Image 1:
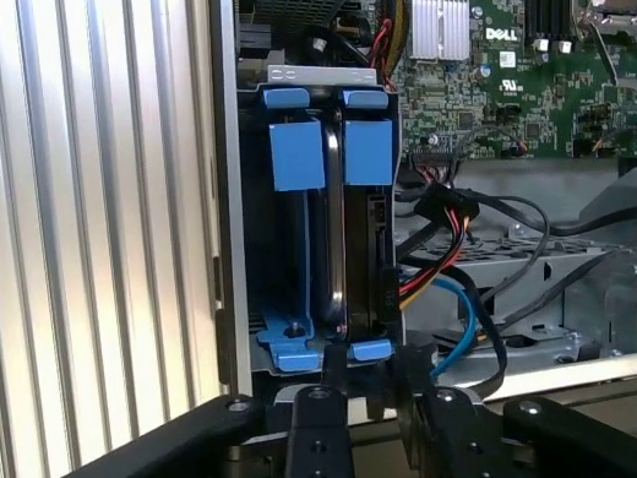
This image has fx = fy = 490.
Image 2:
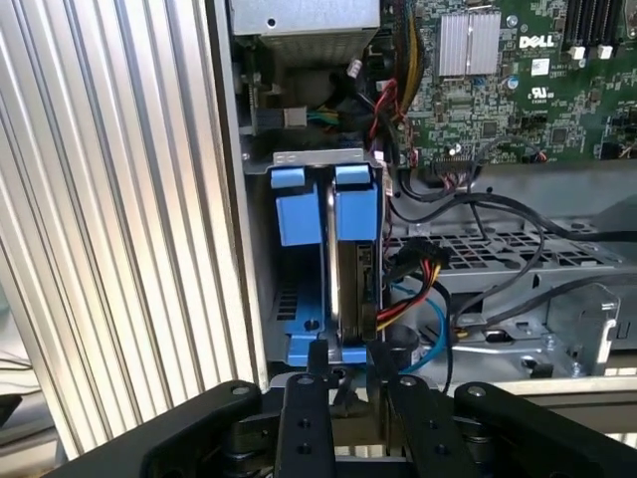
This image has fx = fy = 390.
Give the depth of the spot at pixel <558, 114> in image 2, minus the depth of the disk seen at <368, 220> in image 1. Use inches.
4.4 in.

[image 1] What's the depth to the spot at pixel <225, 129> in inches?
6.8 in.

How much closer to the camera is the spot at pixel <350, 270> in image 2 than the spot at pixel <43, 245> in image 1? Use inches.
4.4 in.

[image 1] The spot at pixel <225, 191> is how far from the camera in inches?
7.0 in.

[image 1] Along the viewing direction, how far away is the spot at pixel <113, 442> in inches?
14.0 in.

